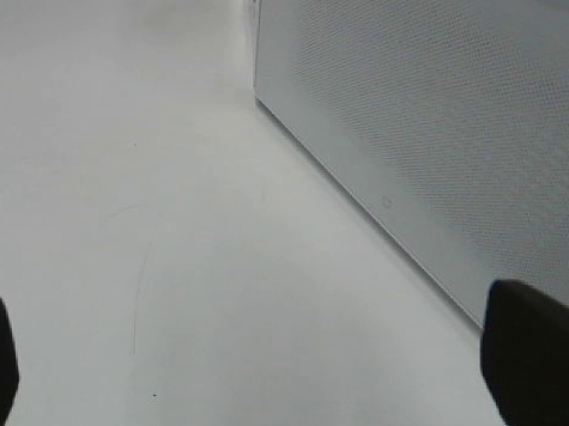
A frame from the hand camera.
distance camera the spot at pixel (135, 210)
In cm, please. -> 45.5 cm
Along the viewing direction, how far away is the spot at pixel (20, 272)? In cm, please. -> 41.0 cm
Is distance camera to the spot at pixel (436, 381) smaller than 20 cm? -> no
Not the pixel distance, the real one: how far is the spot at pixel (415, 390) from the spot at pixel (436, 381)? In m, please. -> 0.017 m
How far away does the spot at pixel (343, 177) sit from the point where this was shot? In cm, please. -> 47.9 cm
